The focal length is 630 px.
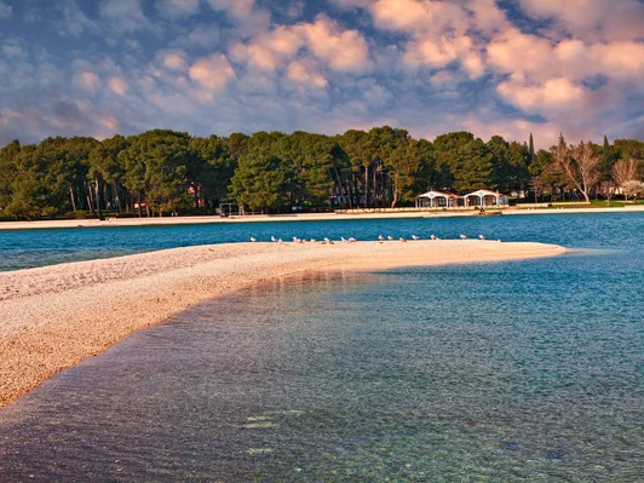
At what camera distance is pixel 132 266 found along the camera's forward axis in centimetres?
3032

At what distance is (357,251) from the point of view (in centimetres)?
3926

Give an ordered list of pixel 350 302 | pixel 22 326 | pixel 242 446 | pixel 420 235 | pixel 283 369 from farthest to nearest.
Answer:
pixel 420 235 → pixel 350 302 → pixel 22 326 → pixel 283 369 → pixel 242 446

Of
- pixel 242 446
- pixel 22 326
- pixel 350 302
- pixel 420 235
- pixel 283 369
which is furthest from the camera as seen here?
pixel 420 235

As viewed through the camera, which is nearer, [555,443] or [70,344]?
[555,443]

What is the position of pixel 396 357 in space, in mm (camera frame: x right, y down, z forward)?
(1529, 2388, 12881)

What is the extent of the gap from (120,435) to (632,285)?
19.8 metres

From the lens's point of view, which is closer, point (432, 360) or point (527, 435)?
point (527, 435)

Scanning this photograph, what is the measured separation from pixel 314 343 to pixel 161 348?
3.41 metres

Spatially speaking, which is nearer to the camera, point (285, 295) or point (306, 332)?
point (306, 332)

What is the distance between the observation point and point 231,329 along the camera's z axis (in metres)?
16.0

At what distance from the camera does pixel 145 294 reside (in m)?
21.4

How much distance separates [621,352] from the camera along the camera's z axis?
1285 cm

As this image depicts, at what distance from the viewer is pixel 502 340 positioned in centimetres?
1426

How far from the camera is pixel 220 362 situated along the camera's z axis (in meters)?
12.7

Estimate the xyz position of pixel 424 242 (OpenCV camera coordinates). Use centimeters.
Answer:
(726, 9, 4453)

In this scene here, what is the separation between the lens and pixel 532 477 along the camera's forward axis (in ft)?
24.0

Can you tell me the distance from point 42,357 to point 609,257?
30030mm

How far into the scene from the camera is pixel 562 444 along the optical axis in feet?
27.1

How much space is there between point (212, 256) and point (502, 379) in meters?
28.3

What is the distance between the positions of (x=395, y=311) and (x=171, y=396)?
30.2 ft

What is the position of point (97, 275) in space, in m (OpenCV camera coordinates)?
(-9.56, 1.45, 26.67)

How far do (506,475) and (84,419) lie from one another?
6028 mm
